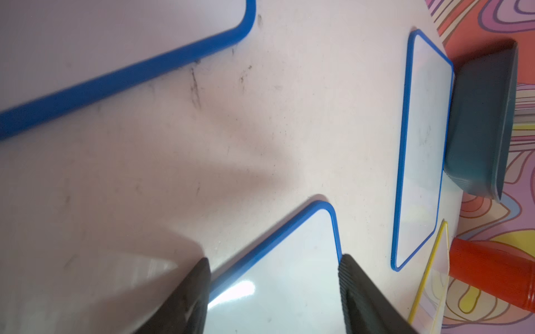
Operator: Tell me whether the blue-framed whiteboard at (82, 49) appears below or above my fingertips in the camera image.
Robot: above
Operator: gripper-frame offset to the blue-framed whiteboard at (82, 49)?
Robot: 6.2 centimetres left, then 9.2 centimetres up, then 0.9 centimetres forward
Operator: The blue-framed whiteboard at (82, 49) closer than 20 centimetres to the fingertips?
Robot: yes
